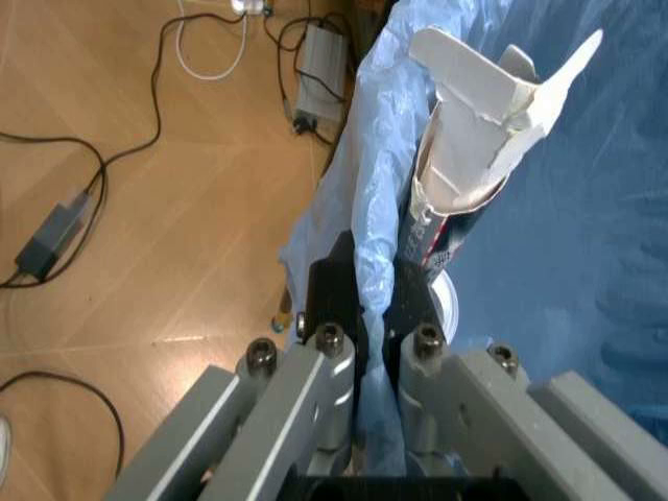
Q1. How distant is pixel (x=256, y=68) from pixel (x=236, y=219)?
Options: 387 mm | 200 mm
A1. 387 mm

Q2. Distance from pixel (x=24, y=394) to pixel (x=241, y=347)?
Options: 786 mm | 241 mm | 435 mm | 133 mm
A2. 435 mm

Q3. Need the farther of pixel (x=24, y=394) and pixel (x=20, y=113) from the camera.
Options: pixel (x=20, y=113) | pixel (x=24, y=394)
A3. pixel (x=20, y=113)

Q4. Give me the range from the camera to pixel (x=236, y=219).
Options: 1417 mm | 896 mm | 2243 mm
A4. 896 mm

Q5. Find the depth of pixel (x=207, y=337).
Options: 1563 mm | 797 mm | 3065 mm | 6011 mm
A5. 797 mm

Q6. How distant is pixel (x=137, y=423) from pixel (x=207, y=337)?
Options: 191 mm | 291 mm
A6. 191 mm

Q7. Which lies at a shorter distance from the camera: pixel (x=256, y=68) or pixel (x=137, y=423)?
Options: pixel (x=137, y=423) | pixel (x=256, y=68)
A7. pixel (x=137, y=423)

Q8. How far off is pixel (x=241, y=347) from whoever took this picture?
Options: 199 mm | 813 mm | 402 mm | 1643 mm
A8. 813 mm

